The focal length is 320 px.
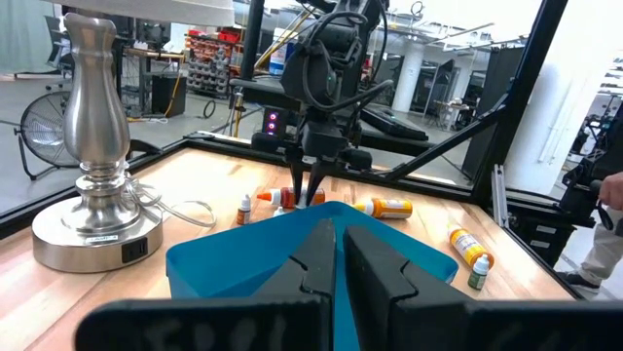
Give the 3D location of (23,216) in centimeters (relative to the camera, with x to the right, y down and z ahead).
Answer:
(-39.8, 5.2, 42.8)

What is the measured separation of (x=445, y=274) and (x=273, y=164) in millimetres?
580

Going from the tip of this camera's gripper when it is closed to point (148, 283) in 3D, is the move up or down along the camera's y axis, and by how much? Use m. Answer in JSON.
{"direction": "down", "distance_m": 0.104}

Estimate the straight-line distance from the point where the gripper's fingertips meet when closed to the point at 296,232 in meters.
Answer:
0.30

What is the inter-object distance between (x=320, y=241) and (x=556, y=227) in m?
1.02

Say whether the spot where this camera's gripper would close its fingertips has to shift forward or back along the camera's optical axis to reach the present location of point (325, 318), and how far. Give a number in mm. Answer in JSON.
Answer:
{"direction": "back", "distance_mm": 72}

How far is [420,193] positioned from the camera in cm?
87.5

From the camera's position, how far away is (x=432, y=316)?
47mm

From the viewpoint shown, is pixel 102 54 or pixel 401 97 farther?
pixel 401 97

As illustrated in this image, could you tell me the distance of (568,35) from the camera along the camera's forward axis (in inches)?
110.45

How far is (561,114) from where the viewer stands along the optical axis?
2947 mm

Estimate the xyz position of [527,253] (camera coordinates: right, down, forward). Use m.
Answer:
(0.440, 0.153, 0.646)

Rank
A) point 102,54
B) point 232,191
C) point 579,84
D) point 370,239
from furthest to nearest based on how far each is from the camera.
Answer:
point 579,84
point 232,191
point 102,54
point 370,239

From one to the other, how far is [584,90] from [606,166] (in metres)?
2.77

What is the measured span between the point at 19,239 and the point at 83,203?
10.0cm

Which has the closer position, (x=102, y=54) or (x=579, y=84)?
(x=102, y=54)

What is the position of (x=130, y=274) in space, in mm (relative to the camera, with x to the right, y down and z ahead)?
(-220, 114, 374)

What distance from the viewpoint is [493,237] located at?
0.69 metres

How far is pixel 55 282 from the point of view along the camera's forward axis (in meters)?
0.34

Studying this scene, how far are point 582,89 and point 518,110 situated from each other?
284.4 cm

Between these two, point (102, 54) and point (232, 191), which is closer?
point (102, 54)

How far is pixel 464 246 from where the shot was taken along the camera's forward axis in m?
0.55

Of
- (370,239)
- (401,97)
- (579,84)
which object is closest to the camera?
(370,239)

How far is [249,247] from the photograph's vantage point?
1.180 feet

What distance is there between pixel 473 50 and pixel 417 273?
15.796ft

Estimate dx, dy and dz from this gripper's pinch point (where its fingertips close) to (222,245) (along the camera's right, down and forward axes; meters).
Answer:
(-0.109, 0.052, 0.228)

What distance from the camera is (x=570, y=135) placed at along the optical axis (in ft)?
9.55
